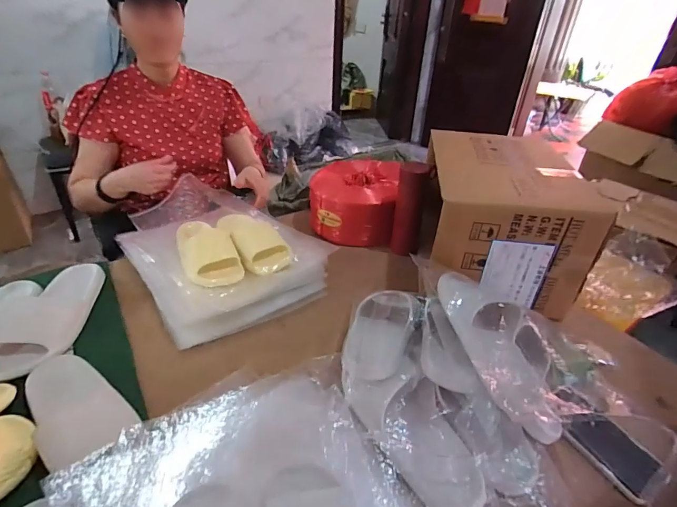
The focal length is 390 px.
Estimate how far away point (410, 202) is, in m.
0.870
